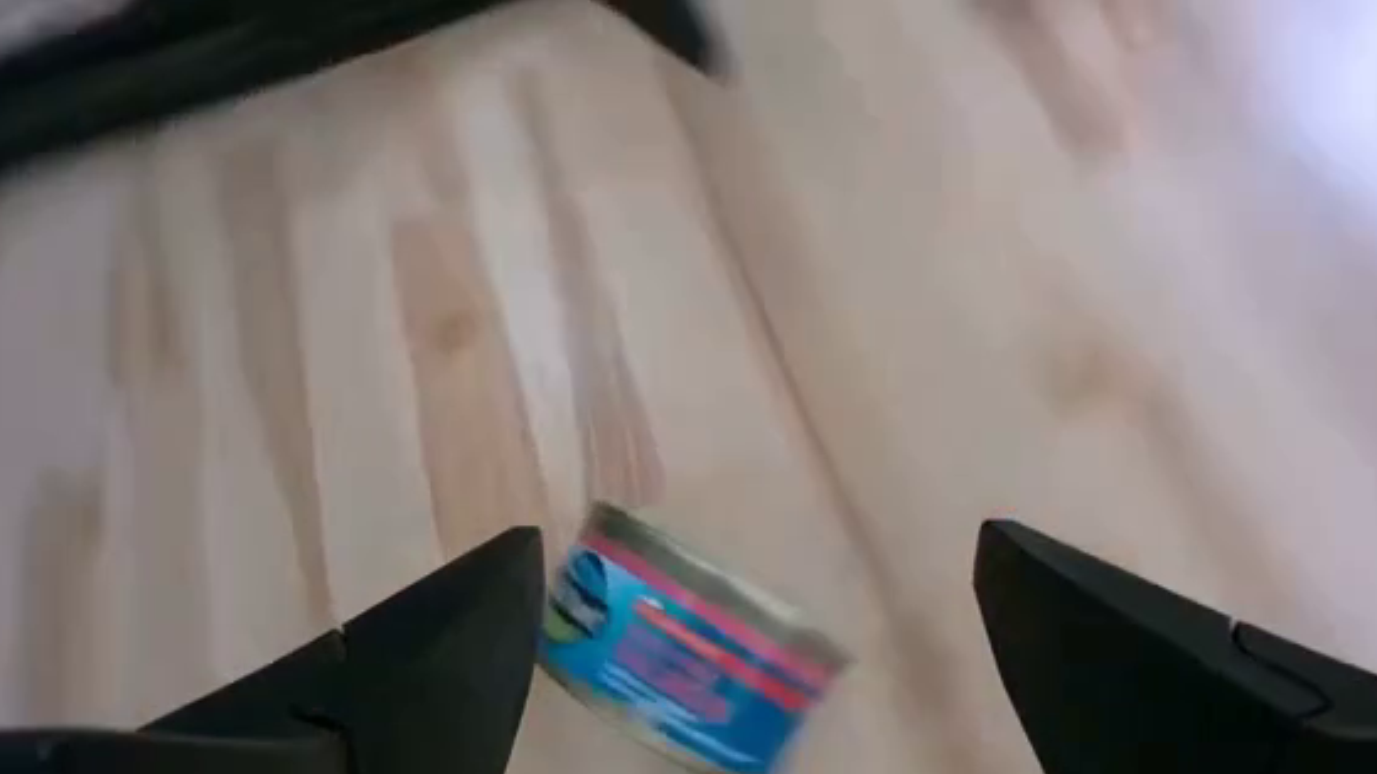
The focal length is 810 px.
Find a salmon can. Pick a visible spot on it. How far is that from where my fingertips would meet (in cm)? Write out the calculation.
Where the fingertips would meet: at (780, 571), depth ≈ 10.9 cm
Salmon can: at (674, 647), depth ≈ 18.7 cm
Ahead = object depth - fingertip depth = 18.7 - 10.9 = 7.8 cm
Right of the fingertips ≈ -1.7 cm
Down from the fingertips ≈ 3.1 cm
Total distance = √(ahead² + right² + down²) = √(7.8² + (-1.7)² + 3.1²) = 8.6 cm
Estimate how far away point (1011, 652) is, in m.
0.10
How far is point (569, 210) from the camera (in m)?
0.34
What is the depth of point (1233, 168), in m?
0.30
